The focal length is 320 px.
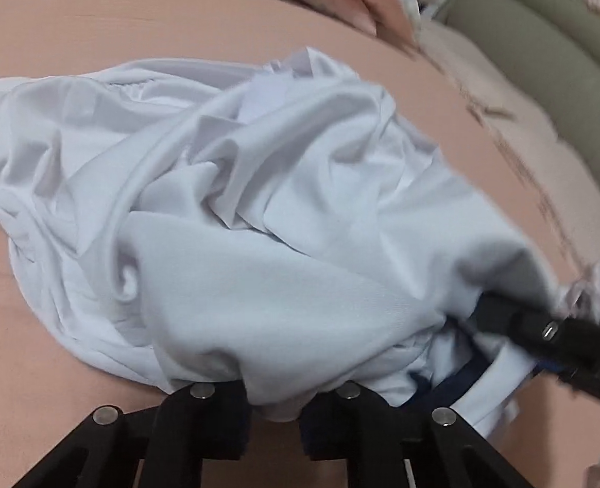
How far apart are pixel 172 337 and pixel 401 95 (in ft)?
1.348

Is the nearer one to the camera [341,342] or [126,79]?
[341,342]

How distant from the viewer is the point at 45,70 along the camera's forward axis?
0.527 ft

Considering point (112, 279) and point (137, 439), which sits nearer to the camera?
point (137, 439)

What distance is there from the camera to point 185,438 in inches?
2.27

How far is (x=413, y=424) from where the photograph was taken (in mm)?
69

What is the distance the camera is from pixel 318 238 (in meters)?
0.110

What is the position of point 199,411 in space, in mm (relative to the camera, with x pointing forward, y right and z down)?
(70, -25, 43)

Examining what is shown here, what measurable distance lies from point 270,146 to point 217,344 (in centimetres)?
7.2

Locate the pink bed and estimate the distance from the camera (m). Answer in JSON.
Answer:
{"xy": [71, 22], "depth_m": 0.207}

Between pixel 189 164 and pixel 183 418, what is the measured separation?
0.283ft

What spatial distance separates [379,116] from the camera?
140 mm

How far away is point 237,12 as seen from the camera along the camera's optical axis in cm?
34.2

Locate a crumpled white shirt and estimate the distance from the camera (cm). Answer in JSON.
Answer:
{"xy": [225, 202], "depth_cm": 10.7}

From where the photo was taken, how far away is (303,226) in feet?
0.368

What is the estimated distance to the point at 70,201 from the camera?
0.111 metres

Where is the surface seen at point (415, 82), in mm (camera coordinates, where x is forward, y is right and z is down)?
(448, 195, -264)

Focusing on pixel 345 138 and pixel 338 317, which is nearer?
pixel 338 317
